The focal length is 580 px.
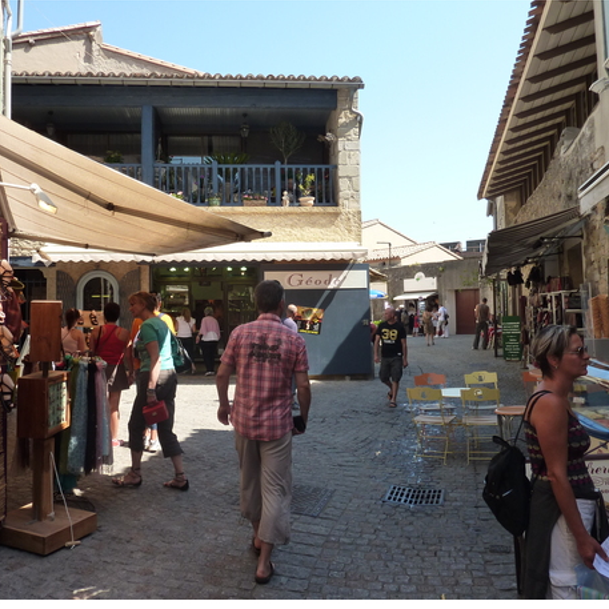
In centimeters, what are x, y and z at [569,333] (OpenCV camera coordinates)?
(115, 13, 260)

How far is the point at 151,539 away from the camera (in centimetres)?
406

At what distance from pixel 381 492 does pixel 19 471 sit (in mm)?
3078

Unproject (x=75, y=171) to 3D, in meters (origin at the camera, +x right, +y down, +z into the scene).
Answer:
(-1.81, -1.05, 4.51)

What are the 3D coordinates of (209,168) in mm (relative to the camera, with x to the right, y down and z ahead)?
(-2304, -3305, 14064)

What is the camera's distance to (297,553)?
154 inches

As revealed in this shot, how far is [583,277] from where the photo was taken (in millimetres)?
9926

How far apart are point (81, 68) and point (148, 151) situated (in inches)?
167

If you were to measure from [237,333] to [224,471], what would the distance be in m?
2.70

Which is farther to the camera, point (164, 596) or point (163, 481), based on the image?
point (163, 481)

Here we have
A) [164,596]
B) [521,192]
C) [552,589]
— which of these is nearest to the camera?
[552,589]

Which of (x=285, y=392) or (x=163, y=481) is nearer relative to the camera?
(x=285, y=392)

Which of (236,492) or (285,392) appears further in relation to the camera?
(236,492)

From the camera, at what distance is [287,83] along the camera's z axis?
13462 millimetres

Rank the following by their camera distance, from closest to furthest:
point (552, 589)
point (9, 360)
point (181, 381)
point (552, 589)
point (9, 360)
point (181, 381)

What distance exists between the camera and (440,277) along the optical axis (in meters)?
32.8

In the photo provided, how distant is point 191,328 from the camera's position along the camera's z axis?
1390 centimetres

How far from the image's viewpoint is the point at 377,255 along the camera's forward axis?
4011 cm

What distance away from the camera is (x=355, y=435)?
7610 mm

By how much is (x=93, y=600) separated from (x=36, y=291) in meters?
11.6

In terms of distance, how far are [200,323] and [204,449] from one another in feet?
26.1

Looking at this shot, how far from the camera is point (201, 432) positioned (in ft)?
25.0

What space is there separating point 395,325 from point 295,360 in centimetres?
588
